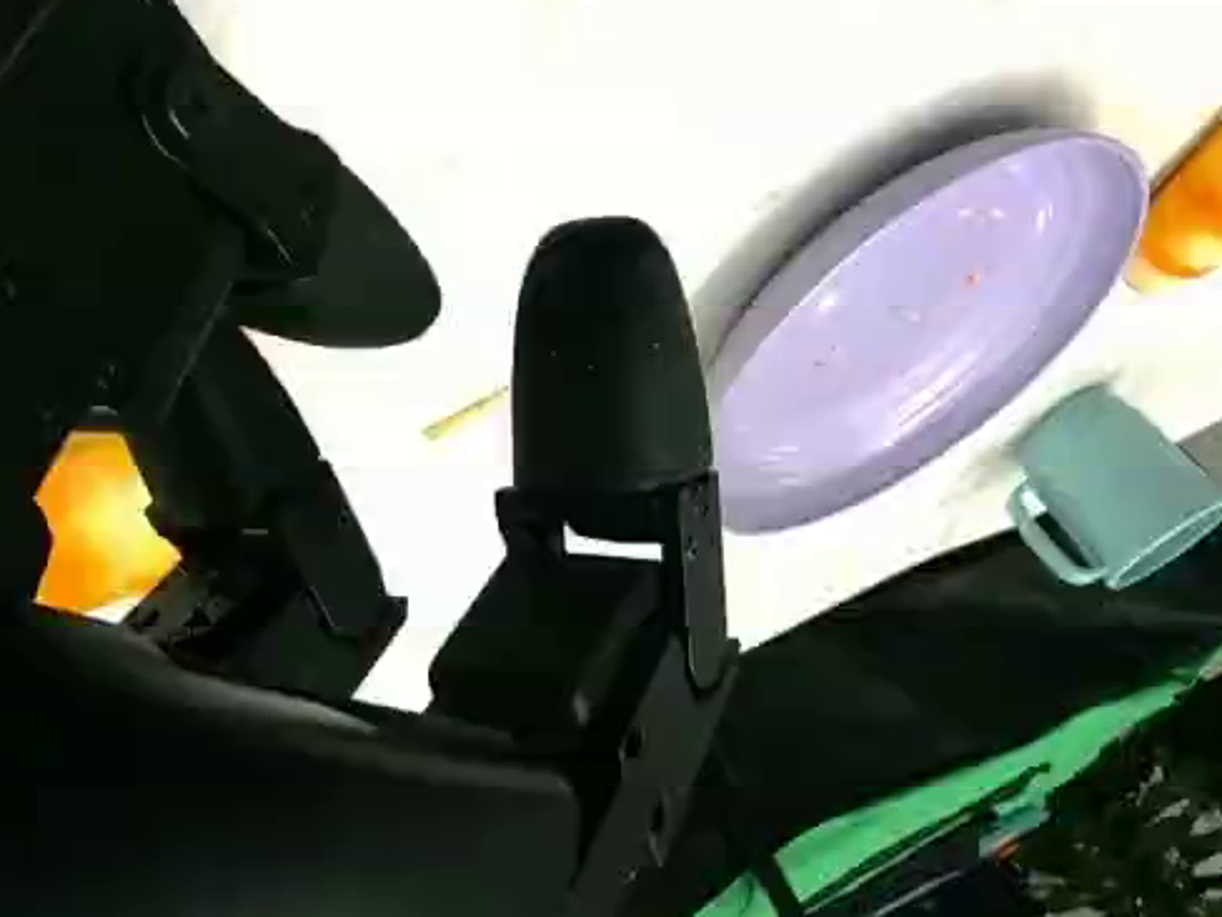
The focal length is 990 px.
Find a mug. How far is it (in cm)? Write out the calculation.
Pixel: (1118, 484)
Opposite edges: (1034, 427), (1169, 562)
Size in pixels = sqrt((1169 - 1034)**2 + (562 - 427)**2) = 191 px
Actual size ~ 10.5 cm
Distance from the camera = focal length * actual size / size in pixels = 990 * 10.5 / 191 = 54.4 cm
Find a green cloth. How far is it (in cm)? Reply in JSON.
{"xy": [852, 845], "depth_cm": 102.6}
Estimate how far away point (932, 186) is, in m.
0.283
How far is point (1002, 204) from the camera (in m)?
0.341
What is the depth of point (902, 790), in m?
0.963
